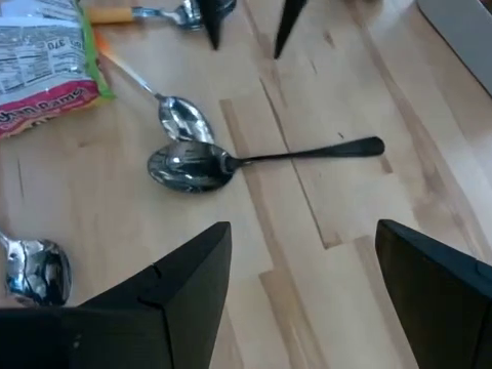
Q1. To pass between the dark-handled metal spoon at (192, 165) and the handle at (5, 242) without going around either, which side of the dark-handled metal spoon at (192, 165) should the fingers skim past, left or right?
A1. left

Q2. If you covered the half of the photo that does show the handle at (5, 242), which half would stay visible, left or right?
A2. right

